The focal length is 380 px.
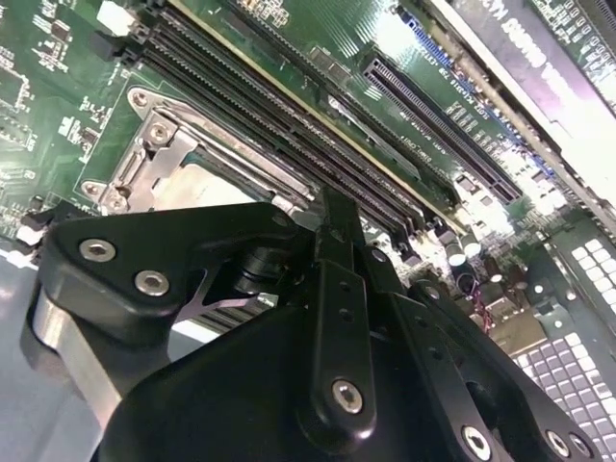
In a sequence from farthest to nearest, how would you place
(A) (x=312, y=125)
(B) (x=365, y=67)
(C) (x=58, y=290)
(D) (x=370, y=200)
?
(D) (x=370, y=200) > (A) (x=312, y=125) > (B) (x=365, y=67) > (C) (x=58, y=290)

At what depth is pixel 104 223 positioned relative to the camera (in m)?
0.080

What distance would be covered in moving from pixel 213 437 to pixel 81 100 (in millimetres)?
148

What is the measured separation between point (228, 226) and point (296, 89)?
50 millimetres

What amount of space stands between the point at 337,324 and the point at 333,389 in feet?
0.056

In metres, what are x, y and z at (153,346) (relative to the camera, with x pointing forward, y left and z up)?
(0.074, 0.030, -0.023)

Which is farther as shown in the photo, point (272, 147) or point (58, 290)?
point (272, 147)

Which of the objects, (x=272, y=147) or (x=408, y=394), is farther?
(x=272, y=147)

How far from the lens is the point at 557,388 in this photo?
175 mm

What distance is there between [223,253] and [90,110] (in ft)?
0.340

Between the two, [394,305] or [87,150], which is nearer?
[394,305]

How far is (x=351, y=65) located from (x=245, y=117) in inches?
1.79

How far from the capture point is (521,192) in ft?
0.542

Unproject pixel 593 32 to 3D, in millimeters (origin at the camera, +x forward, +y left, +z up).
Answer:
(132, -100, 69)

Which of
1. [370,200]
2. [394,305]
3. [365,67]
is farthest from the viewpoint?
[370,200]

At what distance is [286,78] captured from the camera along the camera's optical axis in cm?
11.9

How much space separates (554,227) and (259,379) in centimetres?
18.2

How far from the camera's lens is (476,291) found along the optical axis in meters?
0.194

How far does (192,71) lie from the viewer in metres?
0.142

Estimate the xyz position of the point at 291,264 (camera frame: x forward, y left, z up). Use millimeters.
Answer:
(119, 5, -11)

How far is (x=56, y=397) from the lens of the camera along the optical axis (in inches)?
7.01

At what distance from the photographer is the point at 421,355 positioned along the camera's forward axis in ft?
0.266

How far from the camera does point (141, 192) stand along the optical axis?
6.81 inches
